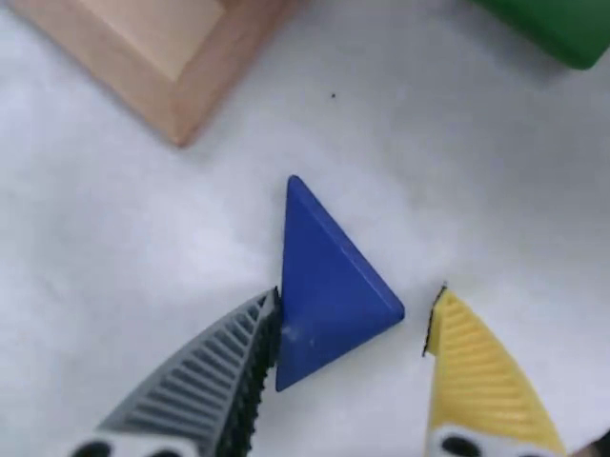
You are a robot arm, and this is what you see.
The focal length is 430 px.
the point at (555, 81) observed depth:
10.1 centimeters
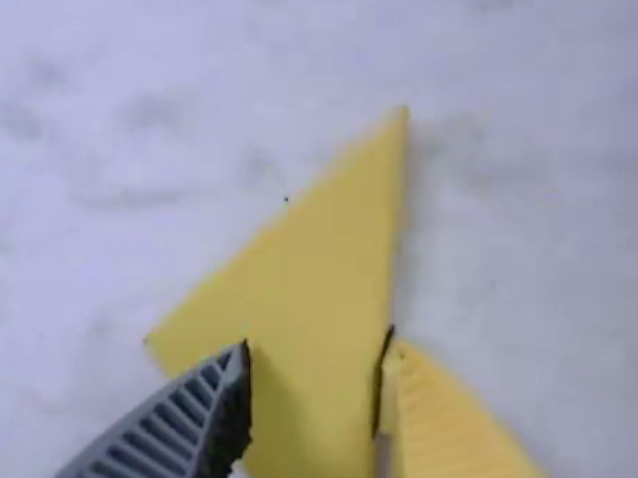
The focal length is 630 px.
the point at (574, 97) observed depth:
12.3 centimeters
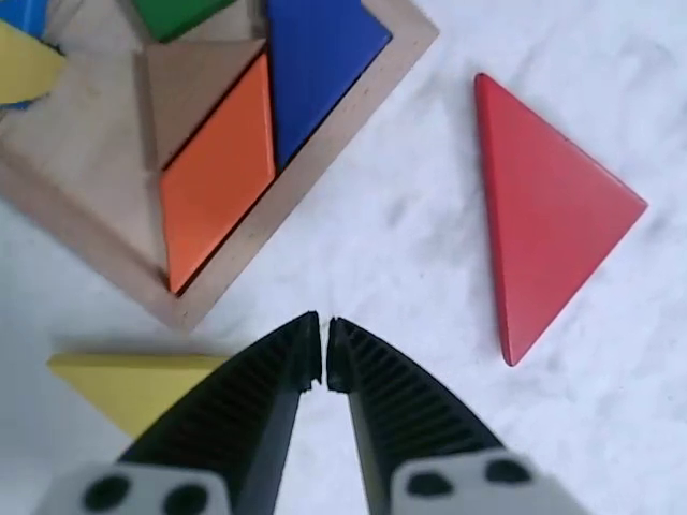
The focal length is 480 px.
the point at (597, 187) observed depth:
15.6 centimeters
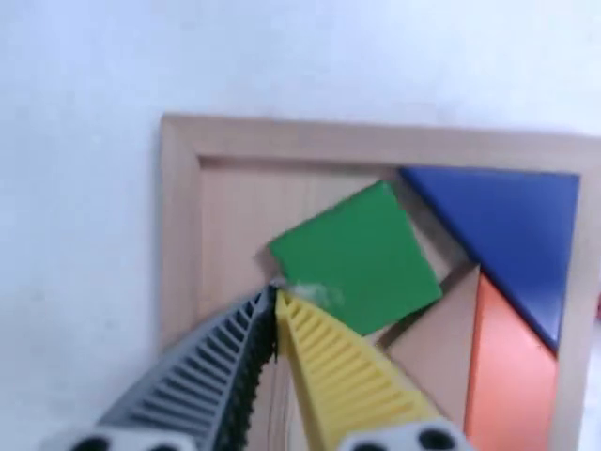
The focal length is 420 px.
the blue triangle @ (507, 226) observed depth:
11.2 centimeters
